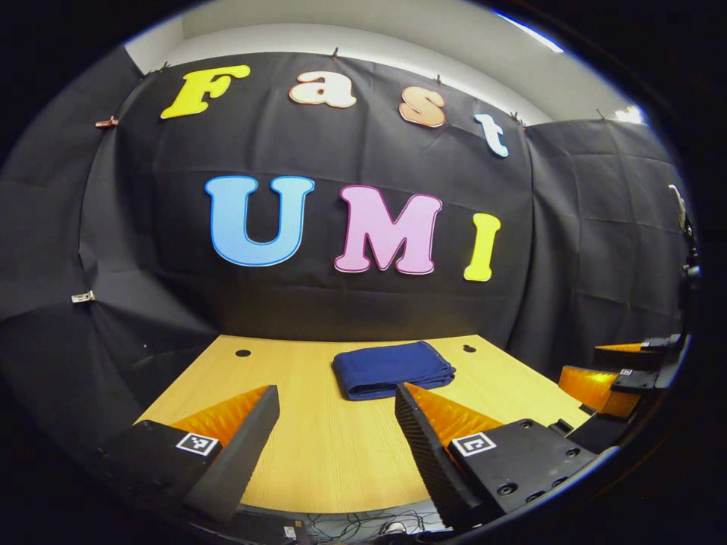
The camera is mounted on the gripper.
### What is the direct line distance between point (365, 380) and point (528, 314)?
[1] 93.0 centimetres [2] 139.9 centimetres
1

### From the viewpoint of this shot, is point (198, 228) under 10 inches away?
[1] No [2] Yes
1

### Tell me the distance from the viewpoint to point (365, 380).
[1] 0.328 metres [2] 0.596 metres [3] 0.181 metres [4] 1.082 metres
2

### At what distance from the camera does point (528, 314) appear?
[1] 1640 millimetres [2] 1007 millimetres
2

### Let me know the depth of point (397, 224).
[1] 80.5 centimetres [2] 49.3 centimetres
1

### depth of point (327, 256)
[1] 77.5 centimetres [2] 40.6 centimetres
1

